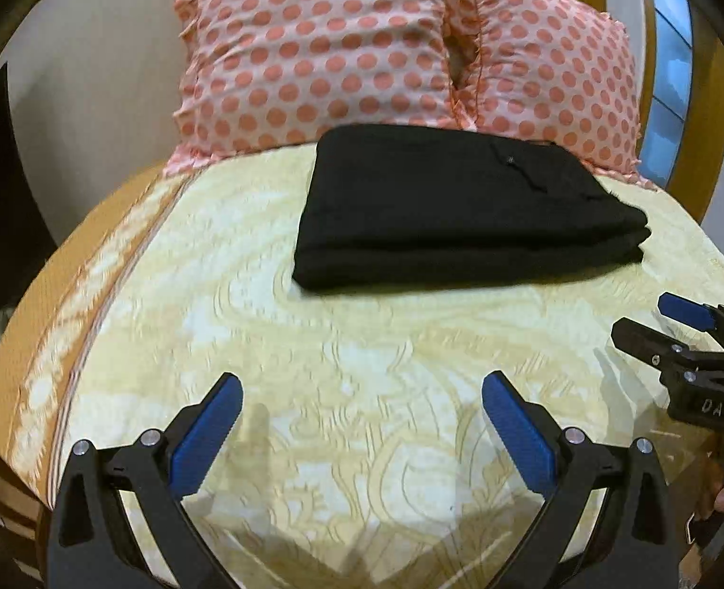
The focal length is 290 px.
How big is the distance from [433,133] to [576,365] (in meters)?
0.281

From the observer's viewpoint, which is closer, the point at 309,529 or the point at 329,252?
the point at 309,529

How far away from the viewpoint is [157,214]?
275mm

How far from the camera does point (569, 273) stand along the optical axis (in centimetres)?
18.1

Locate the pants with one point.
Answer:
[464, 208]

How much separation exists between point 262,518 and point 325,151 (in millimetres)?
275

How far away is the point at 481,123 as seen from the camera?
1.308ft

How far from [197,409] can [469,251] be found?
159 millimetres

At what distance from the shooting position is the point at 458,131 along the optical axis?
30.2cm

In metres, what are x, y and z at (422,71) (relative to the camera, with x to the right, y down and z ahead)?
(0.090, -0.332, 0.335)

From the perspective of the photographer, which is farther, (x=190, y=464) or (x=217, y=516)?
(x=217, y=516)

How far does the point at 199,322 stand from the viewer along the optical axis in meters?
0.157

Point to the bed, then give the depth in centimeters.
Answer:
[374, 346], 14.6 centimeters

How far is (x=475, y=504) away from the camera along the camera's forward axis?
0.089 metres

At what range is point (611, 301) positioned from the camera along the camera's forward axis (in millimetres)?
160

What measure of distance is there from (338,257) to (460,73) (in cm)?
49.4

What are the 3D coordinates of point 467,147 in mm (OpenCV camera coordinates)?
(116, -162, 278)

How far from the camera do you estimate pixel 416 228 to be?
16.5cm

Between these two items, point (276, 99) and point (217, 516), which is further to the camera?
point (276, 99)
